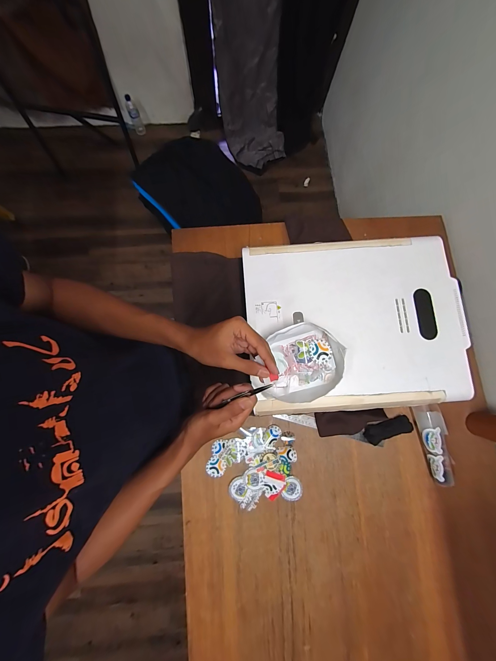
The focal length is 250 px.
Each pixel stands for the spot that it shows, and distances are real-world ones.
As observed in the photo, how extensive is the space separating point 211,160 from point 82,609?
7.772ft

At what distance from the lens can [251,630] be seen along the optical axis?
0.619m

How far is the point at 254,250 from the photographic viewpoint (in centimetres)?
62.0

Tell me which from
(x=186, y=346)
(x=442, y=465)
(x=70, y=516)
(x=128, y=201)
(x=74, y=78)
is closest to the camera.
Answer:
(x=70, y=516)

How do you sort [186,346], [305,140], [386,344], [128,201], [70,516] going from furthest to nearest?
[305,140]
[128,201]
[386,344]
[186,346]
[70,516]

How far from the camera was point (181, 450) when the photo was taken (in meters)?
0.381

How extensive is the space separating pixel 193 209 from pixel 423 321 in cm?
134.1

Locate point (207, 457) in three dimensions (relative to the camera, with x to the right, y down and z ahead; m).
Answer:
(-0.117, 0.363, 0.716)

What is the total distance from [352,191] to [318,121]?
0.633 meters

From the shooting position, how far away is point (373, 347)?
0.587m

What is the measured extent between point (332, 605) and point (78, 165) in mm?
2435

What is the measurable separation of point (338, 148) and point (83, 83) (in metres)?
1.534

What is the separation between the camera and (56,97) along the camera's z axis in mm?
1268

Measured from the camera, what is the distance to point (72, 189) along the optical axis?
63.79 inches

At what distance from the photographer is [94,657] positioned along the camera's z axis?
1270 mm

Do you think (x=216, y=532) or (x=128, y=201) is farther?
(x=128, y=201)

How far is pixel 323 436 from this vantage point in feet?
2.305

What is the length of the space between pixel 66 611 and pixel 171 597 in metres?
0.526

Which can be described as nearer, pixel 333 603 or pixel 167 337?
pixel 167 337

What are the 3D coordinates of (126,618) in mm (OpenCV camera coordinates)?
(-636, 1505, 1301)

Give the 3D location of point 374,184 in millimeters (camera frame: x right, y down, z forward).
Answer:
(838, -965, 1647)

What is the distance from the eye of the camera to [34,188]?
5.403 feet
